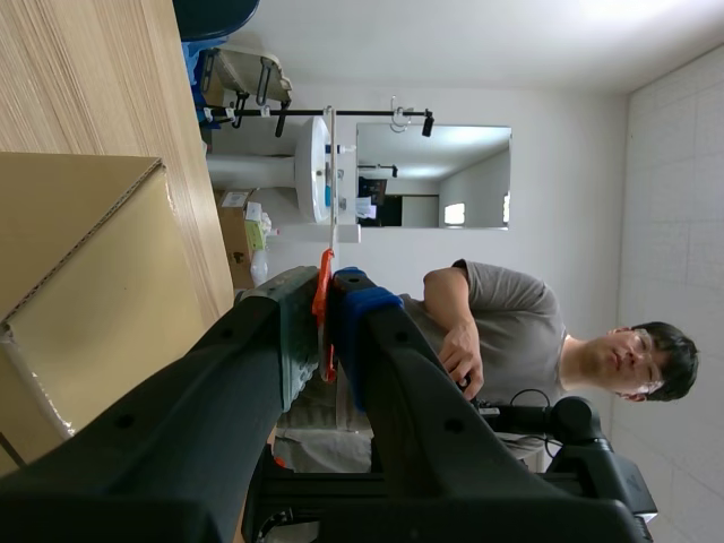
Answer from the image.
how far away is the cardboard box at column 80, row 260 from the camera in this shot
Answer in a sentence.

Along the camera's viewing axis, the cardboard box at column 80, row 260 is 0.126 m out.

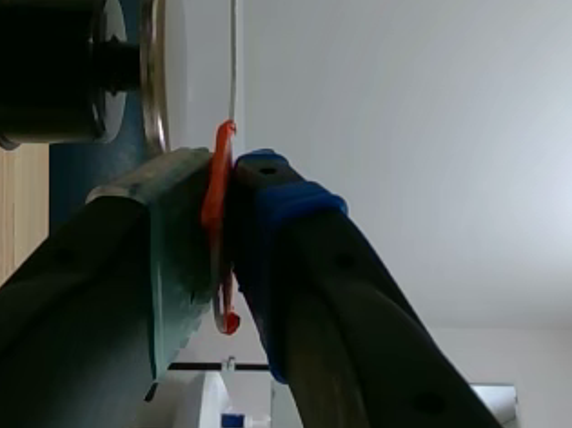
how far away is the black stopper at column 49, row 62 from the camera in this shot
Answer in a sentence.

Along the camera's viewing axis, the black stopper at column 49, row 62 is 0.146 m out.

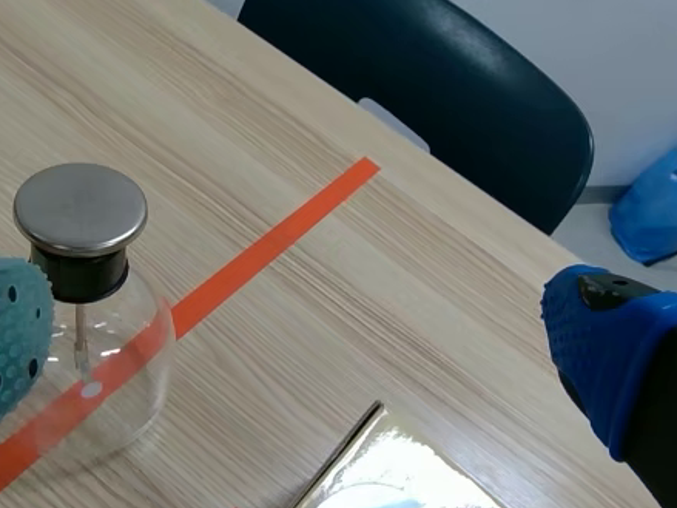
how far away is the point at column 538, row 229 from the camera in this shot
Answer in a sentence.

Along the camera's viewing axis, the point at column 538, row 229 is 0.591 m out.

